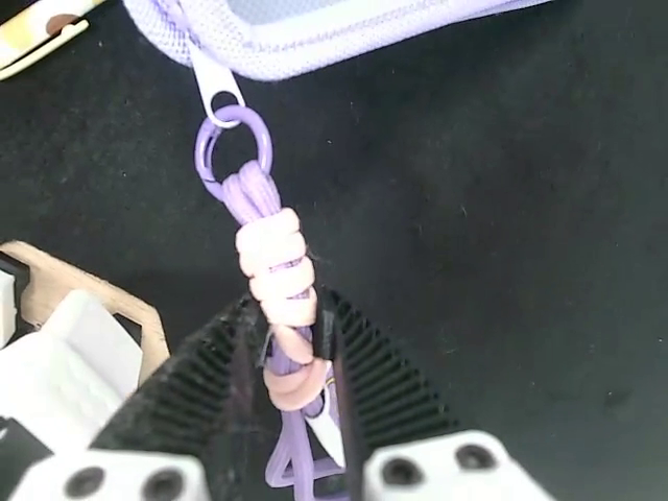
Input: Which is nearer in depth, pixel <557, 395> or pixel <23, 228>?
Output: pixel <23, 228>
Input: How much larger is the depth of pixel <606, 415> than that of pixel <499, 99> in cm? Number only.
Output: 7.5
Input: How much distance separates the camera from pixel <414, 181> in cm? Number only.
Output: 22.9
